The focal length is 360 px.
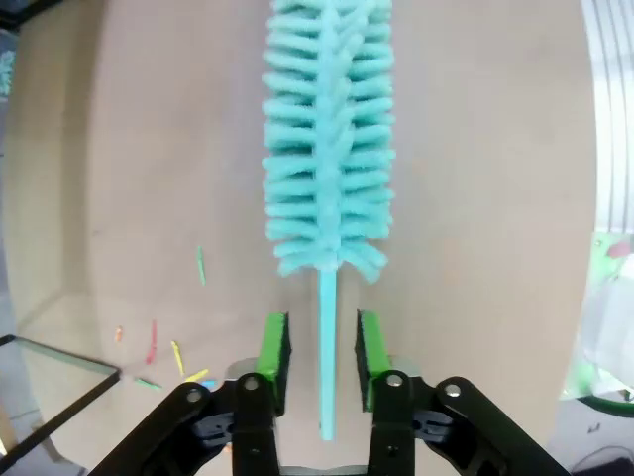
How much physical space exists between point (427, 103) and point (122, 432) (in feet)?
1.432

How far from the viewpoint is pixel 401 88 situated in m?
0.239

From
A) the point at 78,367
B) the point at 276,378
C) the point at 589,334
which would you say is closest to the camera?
the point at 276,378

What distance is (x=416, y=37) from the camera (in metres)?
0.231

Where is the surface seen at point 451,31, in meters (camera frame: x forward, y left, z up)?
(0.227, -0.102, 0.161)

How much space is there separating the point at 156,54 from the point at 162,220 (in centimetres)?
14.4

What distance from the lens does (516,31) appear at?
0.719 ft

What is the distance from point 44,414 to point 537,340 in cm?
57.6

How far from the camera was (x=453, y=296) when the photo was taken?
10.14 inches

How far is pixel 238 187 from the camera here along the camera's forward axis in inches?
10.38

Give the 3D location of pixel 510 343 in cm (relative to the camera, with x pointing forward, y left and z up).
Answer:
(25.7, -15.9, -8.2)

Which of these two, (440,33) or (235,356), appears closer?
(440,33)

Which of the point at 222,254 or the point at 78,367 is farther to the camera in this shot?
the point at 78,367

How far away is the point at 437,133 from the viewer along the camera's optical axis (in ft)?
0.792

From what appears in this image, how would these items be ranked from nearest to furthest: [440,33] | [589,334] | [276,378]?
[276,378]
[440,33]
[589,334]

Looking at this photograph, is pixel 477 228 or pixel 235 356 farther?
pixel 235 356

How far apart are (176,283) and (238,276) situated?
5.6cm

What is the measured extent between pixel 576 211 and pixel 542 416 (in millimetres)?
190

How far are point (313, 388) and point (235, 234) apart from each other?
140mm

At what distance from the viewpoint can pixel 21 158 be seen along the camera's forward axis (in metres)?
0.286

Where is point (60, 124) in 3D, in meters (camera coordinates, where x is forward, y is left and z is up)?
(0.274, 0.250, 0.116)

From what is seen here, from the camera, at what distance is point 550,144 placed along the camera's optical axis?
23.1 centimetres

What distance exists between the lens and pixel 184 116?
260 mm
